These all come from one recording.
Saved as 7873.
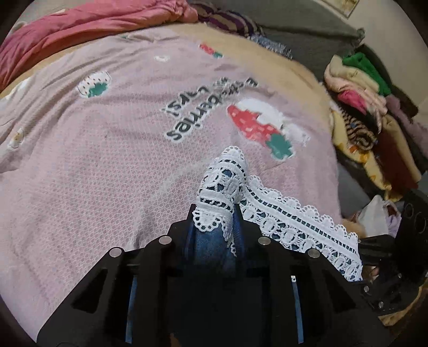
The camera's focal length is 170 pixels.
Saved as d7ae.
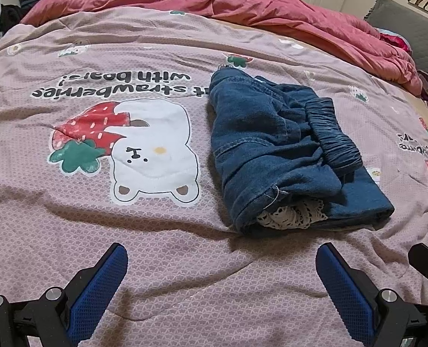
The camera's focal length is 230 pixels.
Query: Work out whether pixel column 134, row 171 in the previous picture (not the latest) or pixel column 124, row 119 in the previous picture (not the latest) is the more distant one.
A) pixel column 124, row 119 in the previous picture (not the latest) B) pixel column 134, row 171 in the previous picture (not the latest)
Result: A)
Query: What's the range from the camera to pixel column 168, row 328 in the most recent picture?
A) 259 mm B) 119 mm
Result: B)
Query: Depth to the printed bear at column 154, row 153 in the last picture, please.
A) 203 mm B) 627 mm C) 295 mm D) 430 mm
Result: A)
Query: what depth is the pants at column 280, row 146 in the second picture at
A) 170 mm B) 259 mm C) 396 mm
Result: A)
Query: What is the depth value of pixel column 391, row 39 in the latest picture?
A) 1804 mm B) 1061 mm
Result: B)
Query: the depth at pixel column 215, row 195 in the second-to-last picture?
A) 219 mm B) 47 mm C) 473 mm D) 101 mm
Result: D)
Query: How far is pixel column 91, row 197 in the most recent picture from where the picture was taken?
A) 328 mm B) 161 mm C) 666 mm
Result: B)
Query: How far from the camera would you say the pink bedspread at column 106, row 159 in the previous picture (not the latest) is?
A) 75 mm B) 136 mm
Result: B)
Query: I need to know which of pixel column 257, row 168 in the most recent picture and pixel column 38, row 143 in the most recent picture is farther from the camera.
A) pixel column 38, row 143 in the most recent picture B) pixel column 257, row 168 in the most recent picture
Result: A)
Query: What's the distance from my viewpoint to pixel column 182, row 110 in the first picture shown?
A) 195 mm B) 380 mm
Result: A)
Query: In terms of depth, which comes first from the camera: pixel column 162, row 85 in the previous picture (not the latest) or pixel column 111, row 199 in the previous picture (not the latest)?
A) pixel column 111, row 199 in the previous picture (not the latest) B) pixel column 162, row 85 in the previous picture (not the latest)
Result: A)
